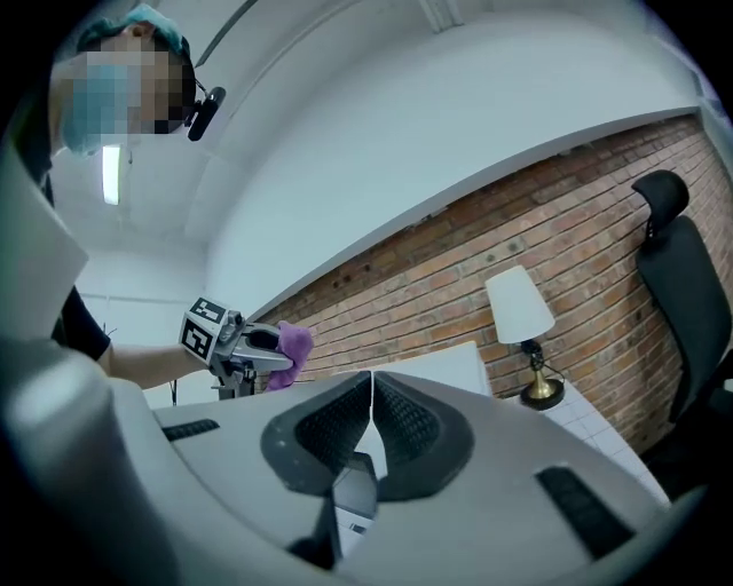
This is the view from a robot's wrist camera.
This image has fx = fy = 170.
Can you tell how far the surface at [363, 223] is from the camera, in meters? 0.601
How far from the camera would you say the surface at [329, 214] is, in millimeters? 699
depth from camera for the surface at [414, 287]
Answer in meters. 0.636
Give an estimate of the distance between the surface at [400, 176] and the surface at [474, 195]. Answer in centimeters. 28.0
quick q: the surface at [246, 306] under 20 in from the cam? No.
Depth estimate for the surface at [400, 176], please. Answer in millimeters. 535
